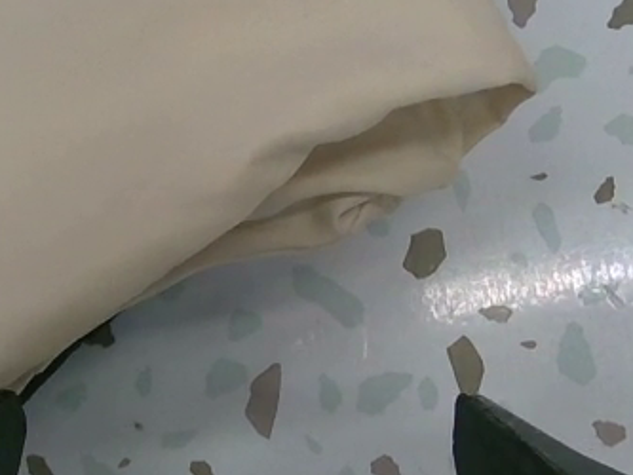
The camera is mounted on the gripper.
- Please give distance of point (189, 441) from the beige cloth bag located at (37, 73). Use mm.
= 170
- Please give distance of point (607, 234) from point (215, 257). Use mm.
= 162
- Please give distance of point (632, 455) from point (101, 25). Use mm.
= 221
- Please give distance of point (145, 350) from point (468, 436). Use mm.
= 170
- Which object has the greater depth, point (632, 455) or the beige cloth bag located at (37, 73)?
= point (632, 455)
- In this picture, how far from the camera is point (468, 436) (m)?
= 0.138
